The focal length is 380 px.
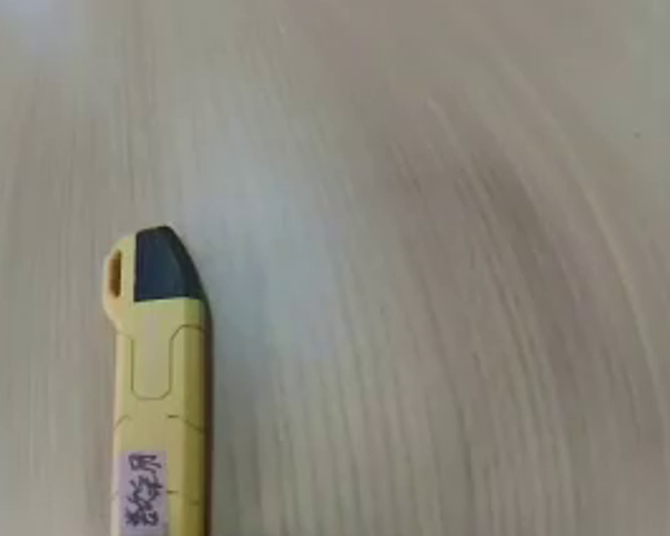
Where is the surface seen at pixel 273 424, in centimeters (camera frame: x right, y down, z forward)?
(-1.5, 4.3, 10.1)

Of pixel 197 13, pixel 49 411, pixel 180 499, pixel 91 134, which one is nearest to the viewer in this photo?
pixel 180 499

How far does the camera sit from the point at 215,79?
16.7 centimetres

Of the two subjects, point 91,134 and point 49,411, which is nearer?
point 49,411

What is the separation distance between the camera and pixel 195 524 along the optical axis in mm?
80

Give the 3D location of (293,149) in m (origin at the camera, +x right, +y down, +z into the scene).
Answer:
(-0.013, -0.043, 0.144)

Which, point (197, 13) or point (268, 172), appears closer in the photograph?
point (268, 172)

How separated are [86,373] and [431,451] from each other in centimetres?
11.1

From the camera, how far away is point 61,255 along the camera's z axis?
0.13m

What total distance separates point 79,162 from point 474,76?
0.17 m

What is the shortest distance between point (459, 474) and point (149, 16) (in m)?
0.26

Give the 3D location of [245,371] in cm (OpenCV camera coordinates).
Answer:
(-2.6, 3.1, 11.3)

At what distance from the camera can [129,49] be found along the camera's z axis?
0.607 ft

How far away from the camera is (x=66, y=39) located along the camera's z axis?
7.85 inches

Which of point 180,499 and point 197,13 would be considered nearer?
point 180,499

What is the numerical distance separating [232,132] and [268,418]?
11.0cm

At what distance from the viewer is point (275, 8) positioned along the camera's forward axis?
19.1 centimetres

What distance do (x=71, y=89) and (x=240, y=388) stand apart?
0.19 m

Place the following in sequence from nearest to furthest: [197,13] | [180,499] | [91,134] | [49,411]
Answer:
[180,499], [49,411], [91,134], [197,13]

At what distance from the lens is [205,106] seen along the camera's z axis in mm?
159

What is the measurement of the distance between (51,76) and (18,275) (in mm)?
137

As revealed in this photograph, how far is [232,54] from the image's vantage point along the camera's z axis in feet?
0.57

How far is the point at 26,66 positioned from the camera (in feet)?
0.62
